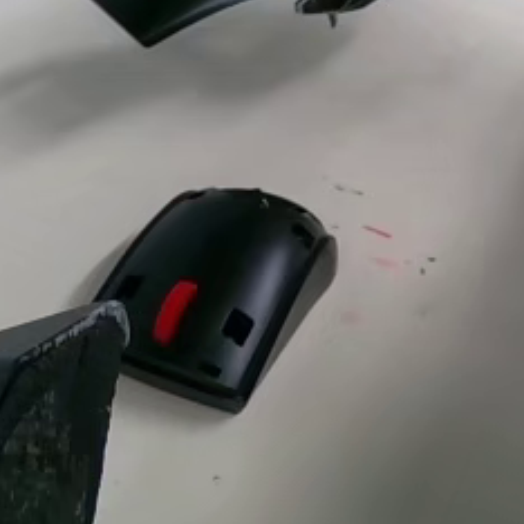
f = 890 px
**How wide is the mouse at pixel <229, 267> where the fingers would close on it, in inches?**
Around 2.3 inches.

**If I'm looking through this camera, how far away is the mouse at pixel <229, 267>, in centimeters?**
Around 26.7 centimeters.

